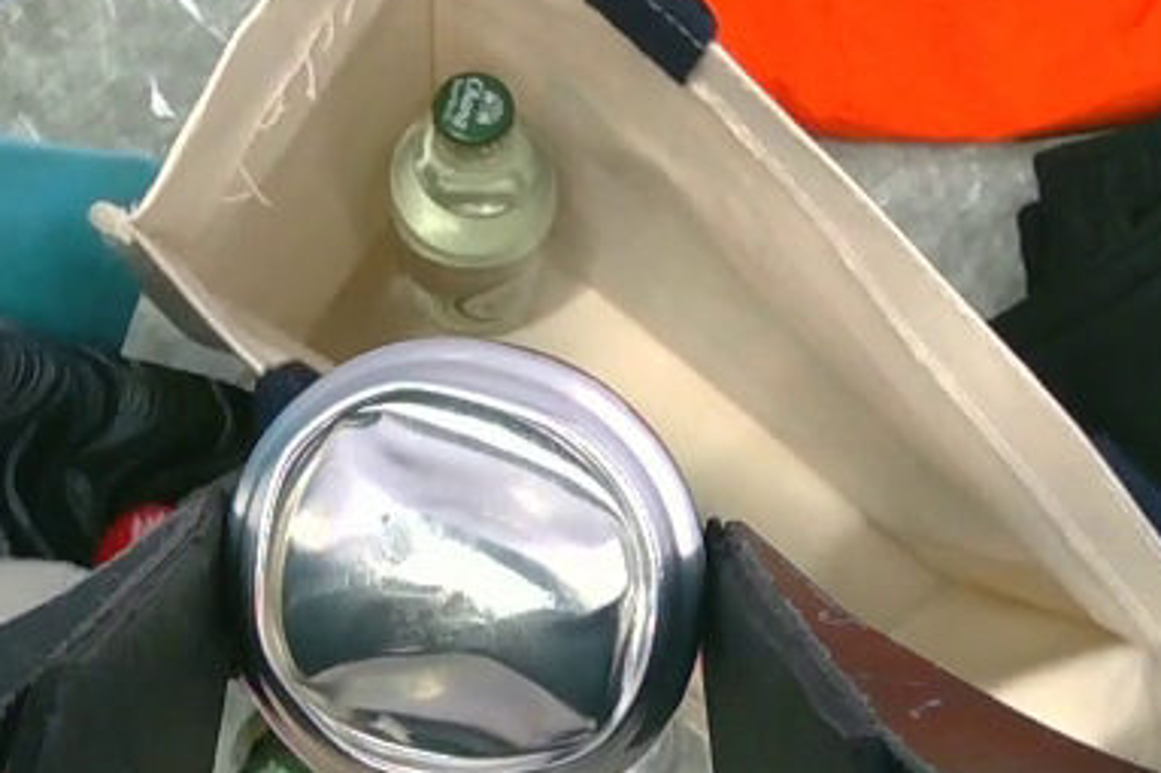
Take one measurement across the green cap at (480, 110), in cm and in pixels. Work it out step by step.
Physical size ≈ 2.6 cm
Opposite edges: (434, 110), (513, 110)
Size in the image = 513 - 434 = 79 px
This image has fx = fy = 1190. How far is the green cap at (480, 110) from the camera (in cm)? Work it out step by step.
Depth = focal length × physical size / size in the image = 1190 × 2.6 / 79 = 39.2 cm
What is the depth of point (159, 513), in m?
0.28
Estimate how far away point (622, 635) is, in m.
0.13
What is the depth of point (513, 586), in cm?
12.8
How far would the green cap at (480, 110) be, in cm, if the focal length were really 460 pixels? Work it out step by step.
Depth = focal length × physical size / size in the image = 460 × 2.6 / 79 = 15.1 cm
